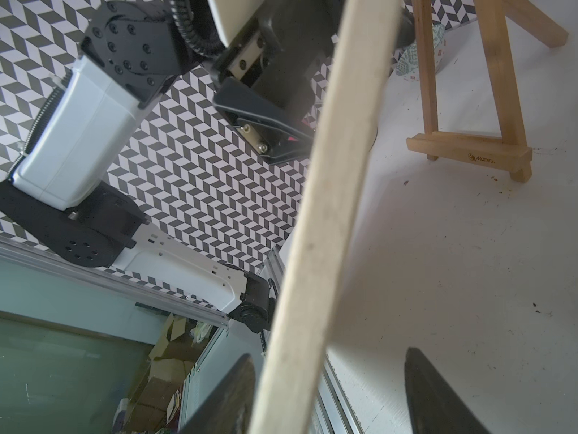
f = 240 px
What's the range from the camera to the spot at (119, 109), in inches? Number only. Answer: 10.0
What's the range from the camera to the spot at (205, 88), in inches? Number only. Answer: 23.5
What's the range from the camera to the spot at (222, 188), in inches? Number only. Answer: 27.2
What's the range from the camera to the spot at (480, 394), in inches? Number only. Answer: 8.6
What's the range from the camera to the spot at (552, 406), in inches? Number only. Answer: 7.0
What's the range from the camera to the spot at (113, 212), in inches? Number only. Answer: 14.4
